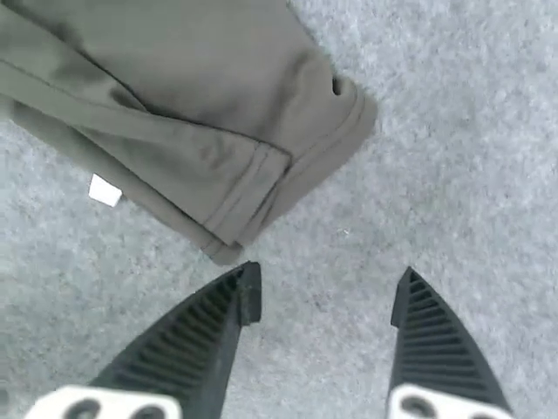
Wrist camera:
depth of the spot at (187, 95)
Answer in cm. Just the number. 21.2
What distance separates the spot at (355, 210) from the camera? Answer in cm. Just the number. 25.5
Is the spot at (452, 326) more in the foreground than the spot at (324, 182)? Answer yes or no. yes
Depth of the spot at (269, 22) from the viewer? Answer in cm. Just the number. 21.1
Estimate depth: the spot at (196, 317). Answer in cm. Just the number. 10.3
